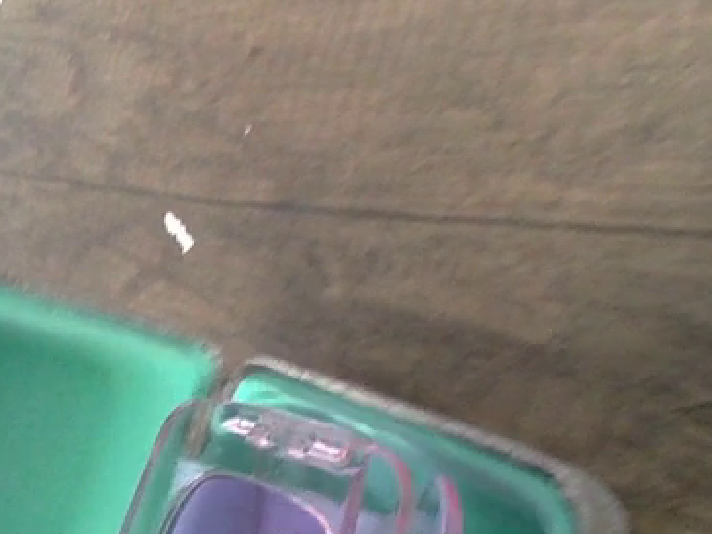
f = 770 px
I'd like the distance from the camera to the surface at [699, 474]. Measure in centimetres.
9.4 cm
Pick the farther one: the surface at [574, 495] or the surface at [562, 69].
The surface at [562, 69]
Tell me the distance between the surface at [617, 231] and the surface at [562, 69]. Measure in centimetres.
3.0 cm
